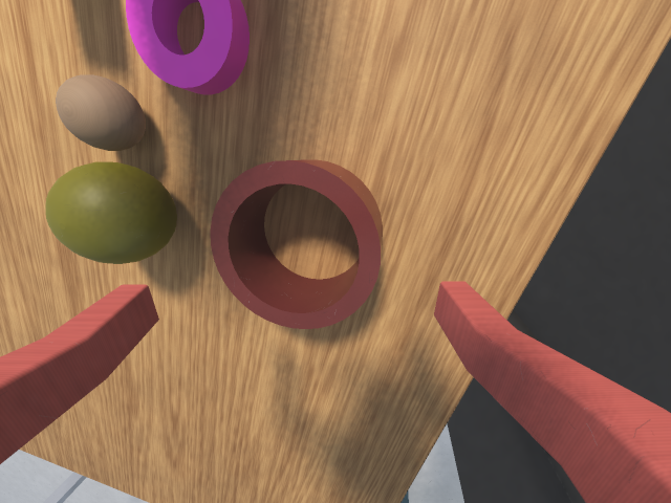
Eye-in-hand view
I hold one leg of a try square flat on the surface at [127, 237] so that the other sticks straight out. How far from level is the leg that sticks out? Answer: 38°
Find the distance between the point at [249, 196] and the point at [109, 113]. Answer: 101 mm
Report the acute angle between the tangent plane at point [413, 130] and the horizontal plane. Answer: 0°
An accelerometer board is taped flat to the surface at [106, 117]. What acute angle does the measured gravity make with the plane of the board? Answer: 39°
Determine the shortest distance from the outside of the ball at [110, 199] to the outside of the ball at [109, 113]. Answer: 8 mm
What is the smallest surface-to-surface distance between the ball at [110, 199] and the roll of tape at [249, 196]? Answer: 44 mm
